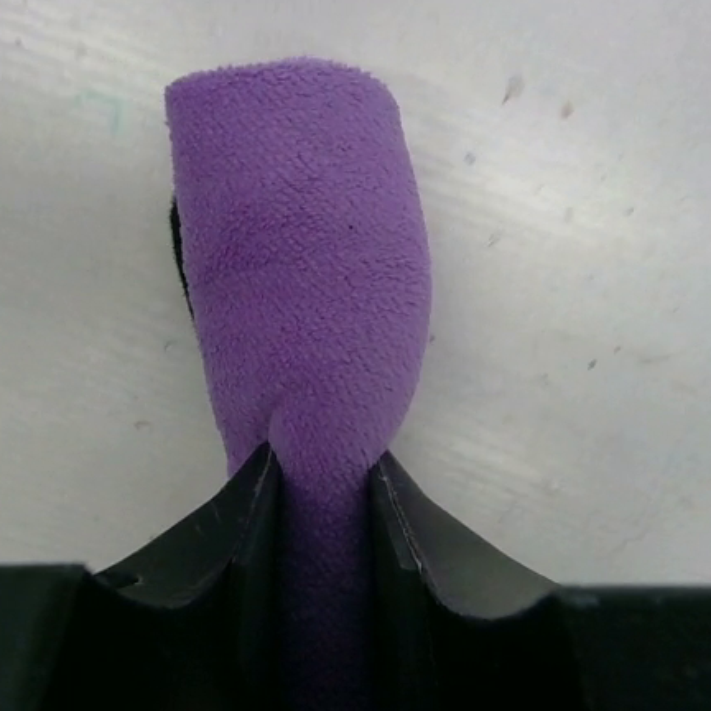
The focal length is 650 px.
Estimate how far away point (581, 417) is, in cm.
18.4
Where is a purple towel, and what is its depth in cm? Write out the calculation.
Location: (305, 239)
Edges: (214, 410), (415, 385)
Span in the image = √((415 − 214)² + (410 − 385)²) = 203 px
True span ≈ 4.6 cm
Depth = focal length × true span / span in the image = 650 × 4.6 / 203 = 14.7 cm
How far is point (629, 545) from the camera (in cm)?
19.4
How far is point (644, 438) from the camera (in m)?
0.19
